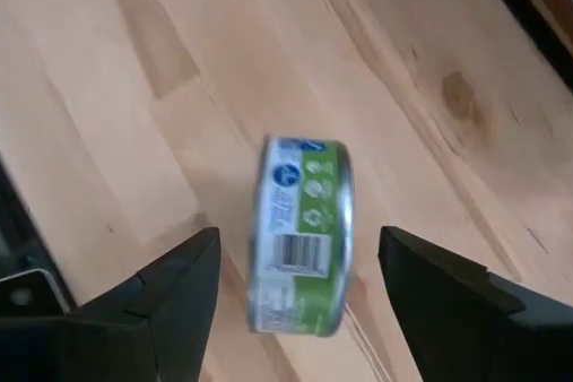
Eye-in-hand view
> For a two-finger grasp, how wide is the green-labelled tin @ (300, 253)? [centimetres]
3.3 centimetres
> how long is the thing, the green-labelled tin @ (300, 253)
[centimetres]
7.0 centimetres
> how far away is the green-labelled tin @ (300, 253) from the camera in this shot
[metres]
0.122 metres
